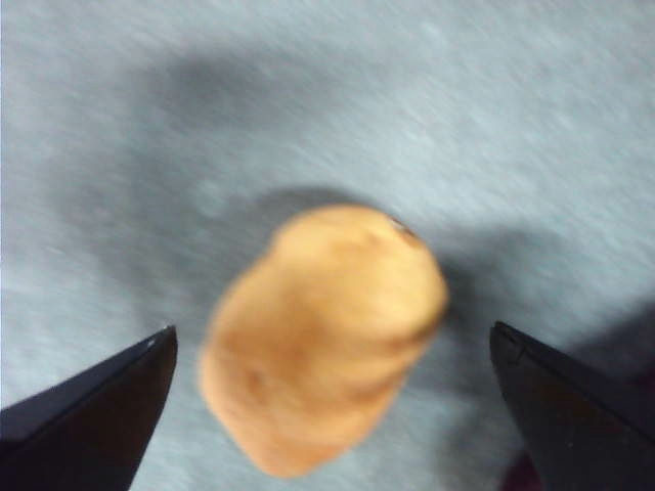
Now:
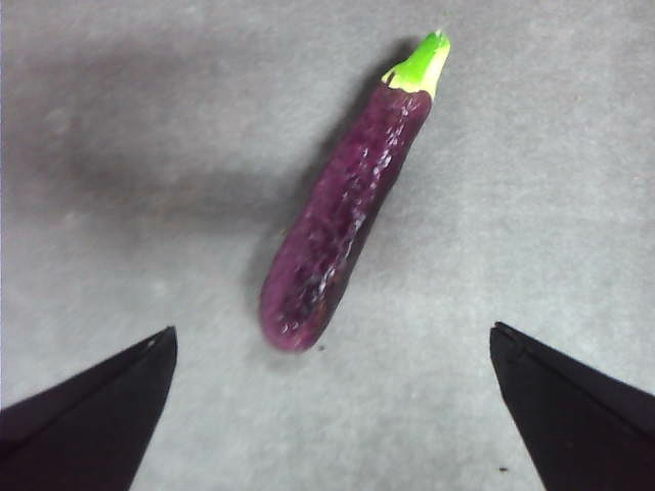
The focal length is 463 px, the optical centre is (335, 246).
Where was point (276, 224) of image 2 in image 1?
hidden
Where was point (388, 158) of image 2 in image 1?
out of view
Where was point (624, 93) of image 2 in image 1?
out of view
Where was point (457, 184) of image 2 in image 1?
out of view
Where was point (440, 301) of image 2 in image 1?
out of view
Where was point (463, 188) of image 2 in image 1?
out of view
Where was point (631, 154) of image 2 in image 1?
out of view
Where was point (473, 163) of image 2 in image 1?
out of view
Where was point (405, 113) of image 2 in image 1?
out of view
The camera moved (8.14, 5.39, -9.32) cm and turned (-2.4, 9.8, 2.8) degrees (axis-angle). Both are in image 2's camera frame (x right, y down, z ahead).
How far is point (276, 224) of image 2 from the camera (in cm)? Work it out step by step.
Match in image 1: hidden, so can't triangulate
Depth ≈ 26.5 cm
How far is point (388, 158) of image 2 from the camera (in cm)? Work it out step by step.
Match in image 1: out of view, so can't triangulate
Depth ≈ 22.1 cm
